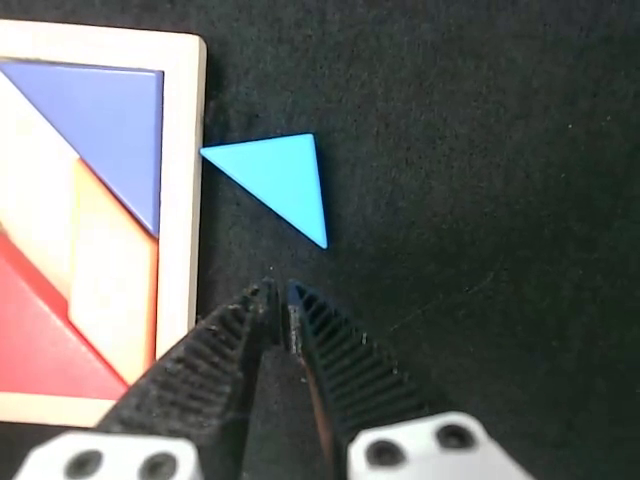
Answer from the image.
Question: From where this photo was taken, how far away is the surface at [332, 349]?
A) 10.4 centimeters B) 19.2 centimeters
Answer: A)

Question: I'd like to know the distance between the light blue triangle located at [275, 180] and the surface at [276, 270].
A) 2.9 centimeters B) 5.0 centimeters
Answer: A)

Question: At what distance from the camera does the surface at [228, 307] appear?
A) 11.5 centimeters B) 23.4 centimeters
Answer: A)

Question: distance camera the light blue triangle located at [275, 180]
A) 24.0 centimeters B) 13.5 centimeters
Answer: B)

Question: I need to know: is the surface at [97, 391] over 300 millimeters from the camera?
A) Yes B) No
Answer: B)

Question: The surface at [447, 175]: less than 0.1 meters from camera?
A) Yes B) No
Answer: B)

